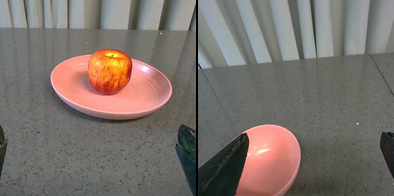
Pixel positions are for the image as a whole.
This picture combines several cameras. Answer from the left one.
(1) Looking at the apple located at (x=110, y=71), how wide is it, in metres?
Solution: 0.066 metres
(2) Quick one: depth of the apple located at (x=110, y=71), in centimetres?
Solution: 30.2 centimetres
